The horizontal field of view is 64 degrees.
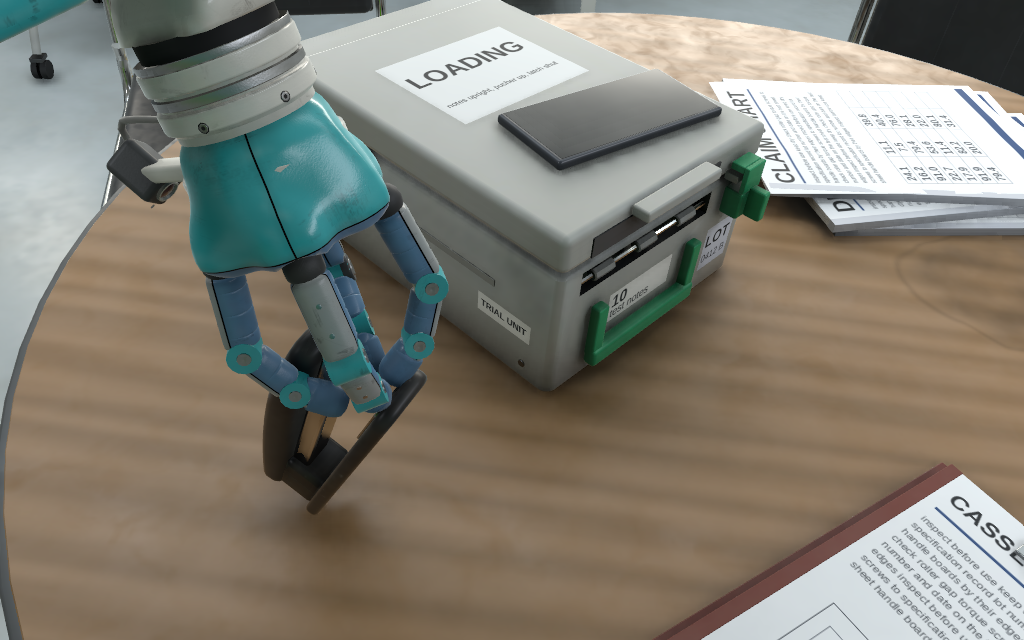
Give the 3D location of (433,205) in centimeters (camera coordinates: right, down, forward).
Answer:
(-5.3, -7.8, 55.9)

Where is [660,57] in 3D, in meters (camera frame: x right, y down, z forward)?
(0.175, -0.310, 0.973)

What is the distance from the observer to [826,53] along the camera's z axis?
1.011 m

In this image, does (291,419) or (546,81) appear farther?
(546,81)

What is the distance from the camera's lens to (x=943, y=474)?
524 mm

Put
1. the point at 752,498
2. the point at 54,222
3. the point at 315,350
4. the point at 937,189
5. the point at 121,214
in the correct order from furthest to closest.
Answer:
1. the point at 54,222
2. the point at 937,189
3. the point at 121,214
4. the point at 752,498
5. the point at 315,350

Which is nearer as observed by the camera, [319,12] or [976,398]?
[976,398]

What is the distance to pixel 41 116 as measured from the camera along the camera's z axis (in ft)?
7.065

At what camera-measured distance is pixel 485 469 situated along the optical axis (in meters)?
0.522

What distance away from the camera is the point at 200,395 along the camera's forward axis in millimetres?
551

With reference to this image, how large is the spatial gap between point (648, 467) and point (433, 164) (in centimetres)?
24.1

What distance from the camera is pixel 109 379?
55.6cm

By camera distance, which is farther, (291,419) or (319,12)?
(319,12)

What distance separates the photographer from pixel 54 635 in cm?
42.7

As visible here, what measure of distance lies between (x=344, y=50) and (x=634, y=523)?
0.413m

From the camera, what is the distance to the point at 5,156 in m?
2.010

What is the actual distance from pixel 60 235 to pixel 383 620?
167.7 cm

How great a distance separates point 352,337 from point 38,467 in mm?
305

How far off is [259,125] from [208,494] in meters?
0.284

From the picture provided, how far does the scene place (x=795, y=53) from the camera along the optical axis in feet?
3.299

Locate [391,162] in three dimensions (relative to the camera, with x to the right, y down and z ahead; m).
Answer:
(-0.085, -0.111, 0.581)

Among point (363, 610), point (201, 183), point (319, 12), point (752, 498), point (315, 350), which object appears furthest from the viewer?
point (319, 12)

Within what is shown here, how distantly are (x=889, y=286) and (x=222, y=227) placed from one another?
0.569 meters
